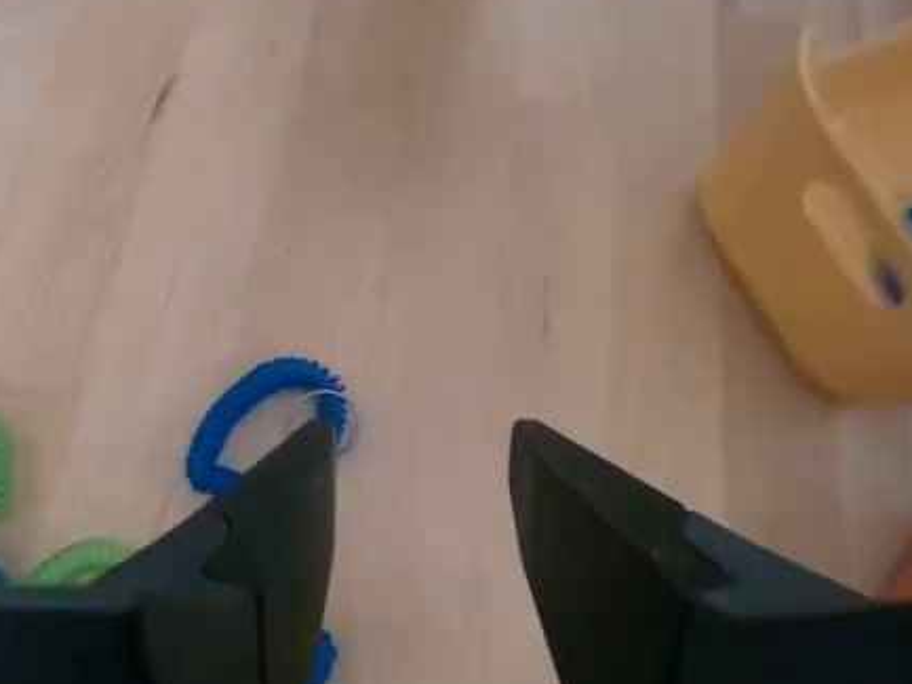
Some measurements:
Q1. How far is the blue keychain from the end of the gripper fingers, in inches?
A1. 5.5

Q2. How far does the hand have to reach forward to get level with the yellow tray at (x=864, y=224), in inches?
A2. 4.6

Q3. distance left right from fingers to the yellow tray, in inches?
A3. right by 5.8

